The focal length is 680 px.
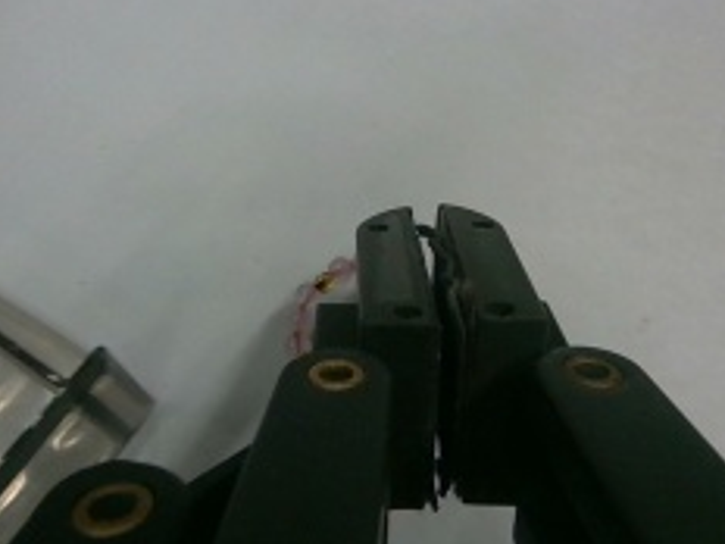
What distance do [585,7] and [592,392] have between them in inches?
4.84

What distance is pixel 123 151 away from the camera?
140 millimetres

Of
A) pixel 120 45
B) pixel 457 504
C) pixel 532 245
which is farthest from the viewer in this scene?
pixel 120 45

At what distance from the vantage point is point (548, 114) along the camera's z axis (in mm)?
147

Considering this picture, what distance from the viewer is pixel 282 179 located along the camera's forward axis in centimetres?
13.8

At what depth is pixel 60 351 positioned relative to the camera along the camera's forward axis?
4.76 inches

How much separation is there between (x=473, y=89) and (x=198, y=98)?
61 millimetres

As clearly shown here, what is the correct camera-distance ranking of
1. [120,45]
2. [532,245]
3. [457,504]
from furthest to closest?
[120,45] > [532,245] > [457,504]

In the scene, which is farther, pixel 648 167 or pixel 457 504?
pixel 648 167

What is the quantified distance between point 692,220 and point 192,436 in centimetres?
10.4

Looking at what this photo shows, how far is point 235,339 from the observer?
123 millimetres

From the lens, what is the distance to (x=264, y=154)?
140 mm

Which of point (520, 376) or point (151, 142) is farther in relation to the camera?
point (151, 142)

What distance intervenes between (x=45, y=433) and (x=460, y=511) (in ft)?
0.230

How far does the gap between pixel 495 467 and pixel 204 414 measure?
0.057 m

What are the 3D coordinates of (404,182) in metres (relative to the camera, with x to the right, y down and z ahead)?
(0.009, -0.018, 0.138)

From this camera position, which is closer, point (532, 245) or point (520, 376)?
point (520, 376)

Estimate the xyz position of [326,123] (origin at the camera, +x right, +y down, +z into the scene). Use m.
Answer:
(-0.008, -0.032, 0.144)

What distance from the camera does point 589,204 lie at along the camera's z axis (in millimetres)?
137

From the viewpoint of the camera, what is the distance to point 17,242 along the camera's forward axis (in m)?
0.131

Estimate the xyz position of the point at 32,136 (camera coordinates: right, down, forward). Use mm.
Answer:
(-70, -29, 141)

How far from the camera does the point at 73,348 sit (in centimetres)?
12.1

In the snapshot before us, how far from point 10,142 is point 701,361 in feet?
0.469
